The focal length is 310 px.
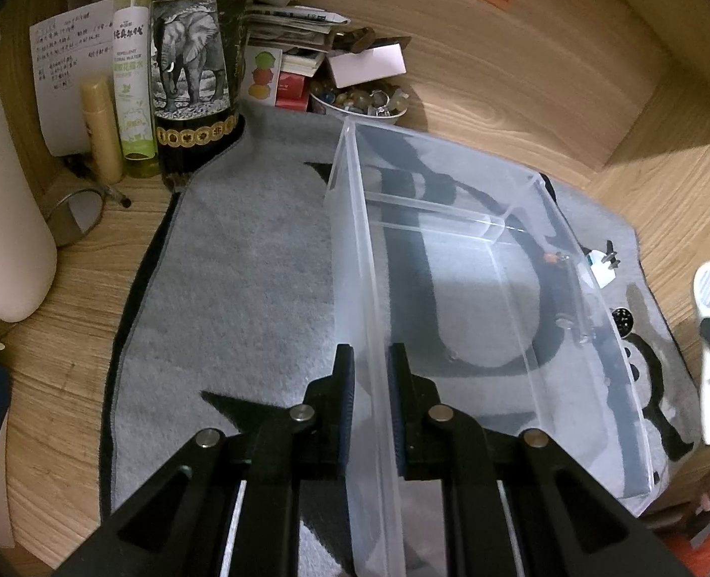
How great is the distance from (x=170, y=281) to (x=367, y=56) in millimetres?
259

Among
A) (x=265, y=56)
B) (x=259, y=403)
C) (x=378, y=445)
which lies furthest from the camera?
(x=265, y=56)

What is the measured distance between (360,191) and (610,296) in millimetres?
342

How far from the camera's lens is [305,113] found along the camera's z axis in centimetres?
24.5

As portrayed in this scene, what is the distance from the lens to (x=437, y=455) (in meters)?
0.066

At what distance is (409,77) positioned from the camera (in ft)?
1.026

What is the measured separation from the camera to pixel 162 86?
13.6cm

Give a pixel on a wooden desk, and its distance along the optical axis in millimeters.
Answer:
[498, 118], 357 millimeters

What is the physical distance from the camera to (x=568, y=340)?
17.1 cm

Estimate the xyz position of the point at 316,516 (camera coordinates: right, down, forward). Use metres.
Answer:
(-0.020, 0.111, 0.119)

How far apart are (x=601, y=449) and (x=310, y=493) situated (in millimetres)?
177

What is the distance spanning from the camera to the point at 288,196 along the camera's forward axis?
8.90 inches

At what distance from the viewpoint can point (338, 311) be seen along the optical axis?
16.8 centimetres

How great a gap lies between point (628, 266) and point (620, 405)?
1.134 feet

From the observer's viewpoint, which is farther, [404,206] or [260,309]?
[404,206]

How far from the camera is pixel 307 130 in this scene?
249 mm

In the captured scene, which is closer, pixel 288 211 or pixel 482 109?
pixel 288 211

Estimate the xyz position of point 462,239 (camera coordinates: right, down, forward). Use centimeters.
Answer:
(9.1, -4.1, 24.9)

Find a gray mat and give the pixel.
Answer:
[252,273]
